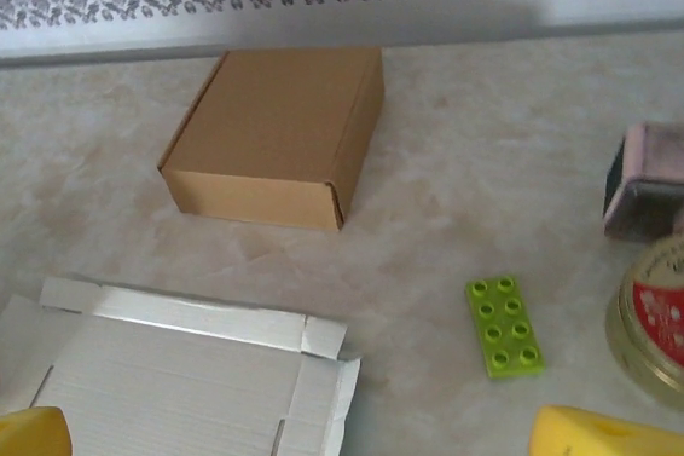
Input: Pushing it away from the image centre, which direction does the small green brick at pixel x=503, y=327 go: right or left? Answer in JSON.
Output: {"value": "right"}
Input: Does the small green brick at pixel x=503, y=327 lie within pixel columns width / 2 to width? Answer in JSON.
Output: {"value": "yes"}
